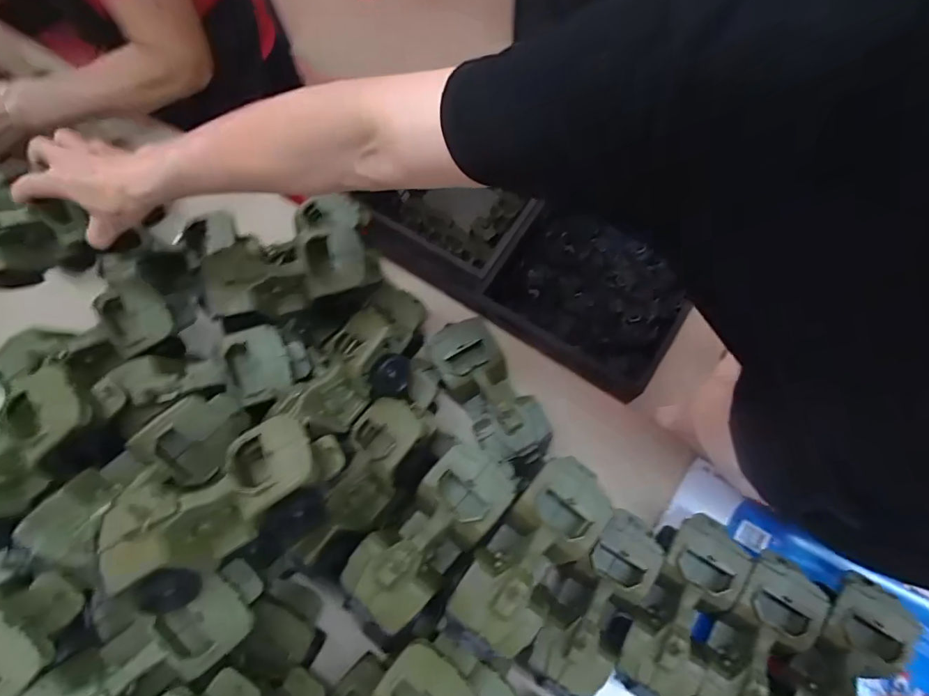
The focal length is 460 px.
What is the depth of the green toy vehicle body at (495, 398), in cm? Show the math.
Edge pixels: (443, 328), (538, 467)
Physical size ≈ 20.2 cm
Size in the image = √((538 - 443)² + (467 - 328)²) = 168 px
Distance = focal length · physical size / size in the image = 460 · 20.2 / 168 = 55.3 cm
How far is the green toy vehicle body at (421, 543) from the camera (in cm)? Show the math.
Edge pixels: (494, 458), (362, 616)
Physical size ≈ 19.5 cm
Size in the image = √((494 - 362)² + (616 - 458)²) = 206 px
Distance = focal length · physical size / size in the image = 460 · 19.5 / 206 = 43.5 cm
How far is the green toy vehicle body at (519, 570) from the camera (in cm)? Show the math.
Edge pixels: (586, 467), (475, 642)
Physical size ≈ 19.0 cm
Size in the image = √((586 - 475)² + (642 - 467)²) = 207 px
Distance = focal length · physical size / size in the image = 460 · 19.0 / 207 = 42.2 cm
